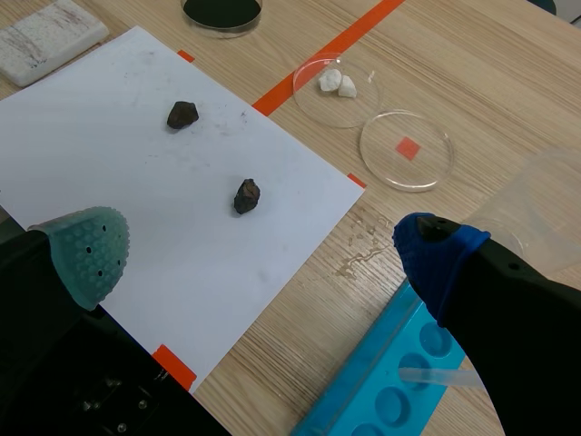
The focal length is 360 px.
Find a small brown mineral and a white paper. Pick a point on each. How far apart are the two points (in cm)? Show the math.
Small brown mineral: pixel (247, 197), depth ≈ 28.1 cm
White paper: pixel (87, 141), depth ≈ 30.8 cm
Difference in the image plane ≈ 15.3 cm
Depth difference = 30.8 − 28.1 = 2.7 cm
Total distance = √(difference in the image plane² + depth difference²) = √(15.3² + 2.7²) = 15.5 cm
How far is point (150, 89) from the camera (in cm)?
33.7
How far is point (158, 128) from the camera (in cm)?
32.1
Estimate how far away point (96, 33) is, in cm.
34.6
